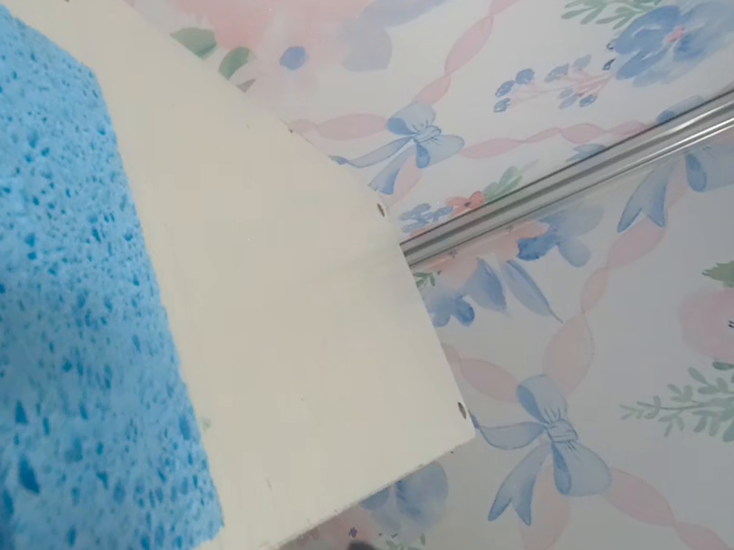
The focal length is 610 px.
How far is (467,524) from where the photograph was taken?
936 millimetres

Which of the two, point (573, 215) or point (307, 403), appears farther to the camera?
point (573, 215)

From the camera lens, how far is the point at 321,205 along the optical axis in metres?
0.381

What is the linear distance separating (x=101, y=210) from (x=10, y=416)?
6.0 cm

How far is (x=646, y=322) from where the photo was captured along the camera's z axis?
3.050 ft

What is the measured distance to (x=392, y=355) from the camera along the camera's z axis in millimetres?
396

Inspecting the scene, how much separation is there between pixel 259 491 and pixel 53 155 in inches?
4.60

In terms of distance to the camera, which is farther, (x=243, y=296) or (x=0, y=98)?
(x=243, y=296)

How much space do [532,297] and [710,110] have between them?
300 mm

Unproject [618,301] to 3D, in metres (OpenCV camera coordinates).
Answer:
(0.300, 0.027, 0.948)

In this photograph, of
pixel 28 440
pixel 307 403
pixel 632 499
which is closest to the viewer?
pixel 28 440

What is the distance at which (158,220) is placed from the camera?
0.630ft

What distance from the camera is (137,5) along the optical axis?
0.470 m

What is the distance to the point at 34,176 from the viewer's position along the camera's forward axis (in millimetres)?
109

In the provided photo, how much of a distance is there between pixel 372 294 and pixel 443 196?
22.26 inches

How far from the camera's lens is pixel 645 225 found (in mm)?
960

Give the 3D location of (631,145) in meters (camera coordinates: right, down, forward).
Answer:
(0.326, -0.166, 0.962)

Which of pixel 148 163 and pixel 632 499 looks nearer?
pixel 148 163

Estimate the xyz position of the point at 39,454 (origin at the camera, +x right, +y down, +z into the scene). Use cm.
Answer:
(-5.0, 2.7, 8.6)

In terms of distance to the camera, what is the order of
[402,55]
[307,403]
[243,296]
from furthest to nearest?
[402,55], [307,403], [243,296]

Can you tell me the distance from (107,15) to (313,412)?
16.6cm

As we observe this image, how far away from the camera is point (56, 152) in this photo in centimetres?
12.1

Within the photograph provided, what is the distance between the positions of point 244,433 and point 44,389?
10.8 centimetres
